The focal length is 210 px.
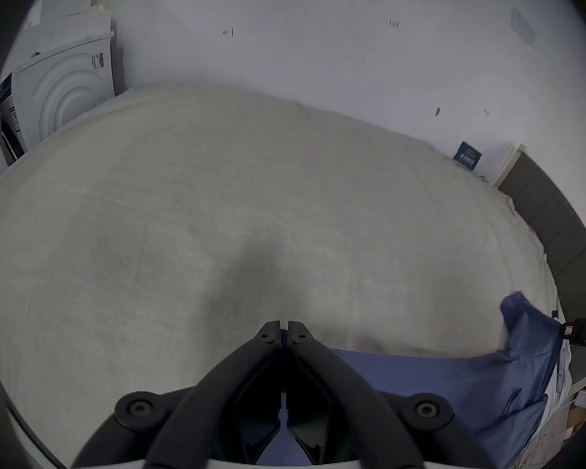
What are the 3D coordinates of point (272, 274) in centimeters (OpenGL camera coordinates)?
(-2.2, -4.4, -22.4)

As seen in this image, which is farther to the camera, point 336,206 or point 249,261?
point 336,206

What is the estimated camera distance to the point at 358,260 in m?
0.263

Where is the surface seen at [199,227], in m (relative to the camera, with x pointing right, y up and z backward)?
(-0.115, 0.009, -0.240)

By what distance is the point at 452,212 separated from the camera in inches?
16.59

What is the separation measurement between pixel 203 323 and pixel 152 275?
7.9 centimetres

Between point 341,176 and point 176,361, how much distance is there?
382mm

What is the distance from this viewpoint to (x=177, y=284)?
0.190 metres

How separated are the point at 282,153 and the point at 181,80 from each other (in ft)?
2.724

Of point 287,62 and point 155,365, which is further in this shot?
point 287,62

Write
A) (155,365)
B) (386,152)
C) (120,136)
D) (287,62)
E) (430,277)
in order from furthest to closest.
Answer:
(287,62)
(386,152)
(120,136)
(430,277)
(155,365)

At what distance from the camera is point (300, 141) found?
44.5 cm

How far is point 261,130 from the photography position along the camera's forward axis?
445mm

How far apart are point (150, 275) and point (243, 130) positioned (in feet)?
1.225

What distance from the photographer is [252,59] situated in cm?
65.4

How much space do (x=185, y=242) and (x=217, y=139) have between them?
0.262m

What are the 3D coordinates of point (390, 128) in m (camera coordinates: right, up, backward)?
(0.454, 0.486, -0.818)

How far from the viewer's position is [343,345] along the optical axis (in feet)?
0.625

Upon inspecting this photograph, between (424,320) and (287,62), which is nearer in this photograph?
(424,320)

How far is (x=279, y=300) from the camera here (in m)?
0.208

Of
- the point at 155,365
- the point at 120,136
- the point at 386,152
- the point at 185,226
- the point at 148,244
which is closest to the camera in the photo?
the point at 155,365

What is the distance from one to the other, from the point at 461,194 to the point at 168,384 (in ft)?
2.631

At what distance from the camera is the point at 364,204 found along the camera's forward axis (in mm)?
341
